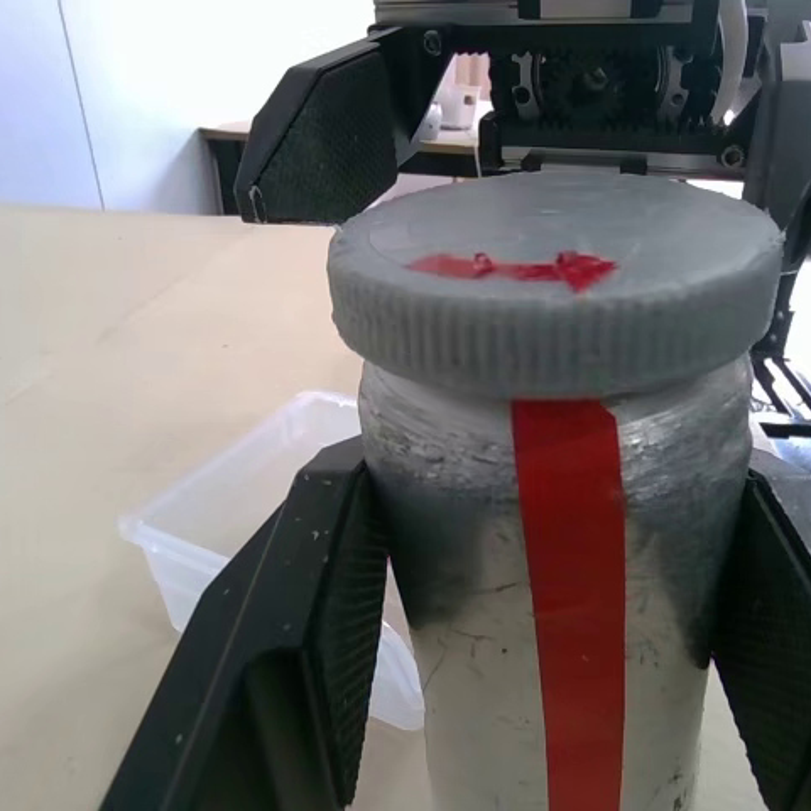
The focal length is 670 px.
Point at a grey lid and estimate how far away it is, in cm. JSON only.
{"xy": [685, 303], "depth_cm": 5.9}
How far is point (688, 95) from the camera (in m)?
0.144
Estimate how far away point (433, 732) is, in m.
0.094
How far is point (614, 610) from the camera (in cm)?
7.0
